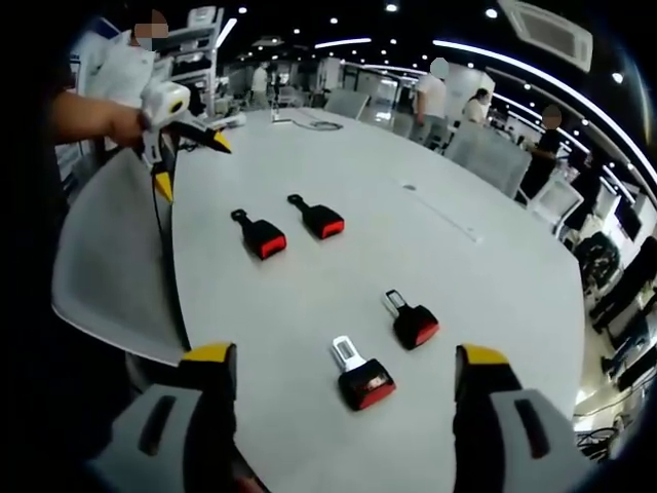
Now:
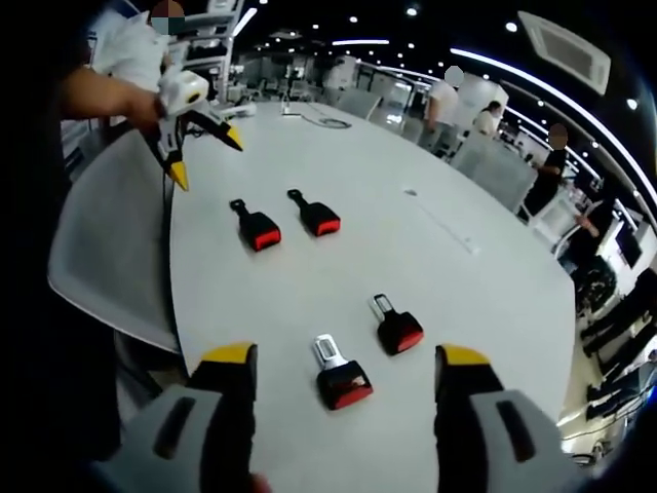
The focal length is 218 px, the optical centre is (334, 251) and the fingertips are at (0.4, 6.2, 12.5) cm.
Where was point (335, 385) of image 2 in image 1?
[357, 386]
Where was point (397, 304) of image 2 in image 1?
[409, 298]
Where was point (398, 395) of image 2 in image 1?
[420, 390]
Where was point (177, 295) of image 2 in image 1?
[185, 310]
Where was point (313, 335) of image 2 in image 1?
[329, 338]
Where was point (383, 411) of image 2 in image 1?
[406, 407]
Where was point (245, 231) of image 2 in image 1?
[250, 240]
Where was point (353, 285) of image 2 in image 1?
[363, 284]
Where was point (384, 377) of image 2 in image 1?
[404, 372]
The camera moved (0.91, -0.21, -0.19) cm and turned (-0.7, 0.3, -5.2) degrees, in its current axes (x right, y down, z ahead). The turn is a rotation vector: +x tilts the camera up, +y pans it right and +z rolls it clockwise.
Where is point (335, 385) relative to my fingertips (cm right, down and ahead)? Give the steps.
Match in image 1: (357, 386)
Lens distortion: too large to triangulate
Depth by eye: about 18.9 cm
Right of the camera: about 0.0 cm
Down from the camera: about 13.5 cm
Offset = (right, down, depth) - fingertips = (0.0, 13.5, 18.9) - (0.4, 6.2, 12.5) = (-0.4, 7.3, 6.4) cm
Would closing now pinch that exact spot? no
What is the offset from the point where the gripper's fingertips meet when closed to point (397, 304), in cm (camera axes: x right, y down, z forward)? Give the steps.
Match in image 1: (409, 298)
Lens distortion: small
Without the rotation = (409, 298) rotated by (0.7, -0.3, 5.2) degrees = (403, 302)
Shift in x = 403 - 397 = 6 px, too small to triangulate
Depth by eye: about 30.9 cm
Right of the camera: about 9.4 cm
Down from the camera: about 7.9 cm
Offset = (right, down, depth) - fingertips = (9.4, 7.9, 30.9) - (0.4, 6.2, 12.5) = (9.0, 1.7, 18.4) cm
Would closing now pinch that exact spot? no
